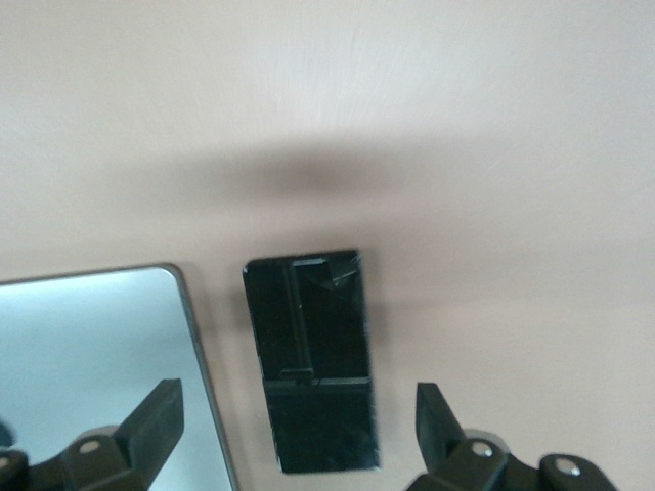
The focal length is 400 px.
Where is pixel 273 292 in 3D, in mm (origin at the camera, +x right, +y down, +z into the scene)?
(-33, 26, 231)

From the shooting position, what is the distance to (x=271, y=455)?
27.7cm

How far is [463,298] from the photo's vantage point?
0.785 ft

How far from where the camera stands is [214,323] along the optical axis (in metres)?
0.248

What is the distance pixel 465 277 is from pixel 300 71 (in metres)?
0.149

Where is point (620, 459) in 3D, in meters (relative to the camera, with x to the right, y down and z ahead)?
(0.201, 0.147, 0.272)

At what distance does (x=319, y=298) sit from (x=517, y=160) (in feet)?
0.440

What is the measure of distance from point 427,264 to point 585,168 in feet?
0.330

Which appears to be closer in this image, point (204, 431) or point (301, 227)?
point (301, 227)

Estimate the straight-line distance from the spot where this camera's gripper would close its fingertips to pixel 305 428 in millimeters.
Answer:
115

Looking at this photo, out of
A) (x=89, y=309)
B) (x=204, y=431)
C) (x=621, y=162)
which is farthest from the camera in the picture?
(x=204, y=431)

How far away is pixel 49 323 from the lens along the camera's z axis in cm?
23.9

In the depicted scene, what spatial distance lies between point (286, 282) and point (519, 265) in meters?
0.137

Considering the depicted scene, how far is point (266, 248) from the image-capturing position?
232mm

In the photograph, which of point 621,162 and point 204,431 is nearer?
point 621,162

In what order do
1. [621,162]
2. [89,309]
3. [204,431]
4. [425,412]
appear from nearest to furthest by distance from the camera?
[425,412], [621,162], [89,309], [204,431]

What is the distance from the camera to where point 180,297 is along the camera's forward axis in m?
0.233

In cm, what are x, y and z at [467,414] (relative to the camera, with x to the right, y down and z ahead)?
(9.2, 11.2, 26.4)

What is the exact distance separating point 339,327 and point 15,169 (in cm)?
20.5

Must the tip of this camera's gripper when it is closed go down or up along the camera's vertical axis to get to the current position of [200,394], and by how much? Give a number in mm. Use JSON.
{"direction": "down", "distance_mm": 34}

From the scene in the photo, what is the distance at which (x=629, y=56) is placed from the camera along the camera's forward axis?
0.652 feet

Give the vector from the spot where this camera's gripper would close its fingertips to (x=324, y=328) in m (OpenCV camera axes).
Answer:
(0.008, -0.011, 0.074)

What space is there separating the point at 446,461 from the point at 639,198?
204 mm

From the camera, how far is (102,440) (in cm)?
11.1

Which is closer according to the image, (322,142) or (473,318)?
(322,142)

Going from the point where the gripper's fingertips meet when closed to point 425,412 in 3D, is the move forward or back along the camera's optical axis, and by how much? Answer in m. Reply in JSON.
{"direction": "back", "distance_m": 0.032}

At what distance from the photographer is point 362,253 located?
232 mm
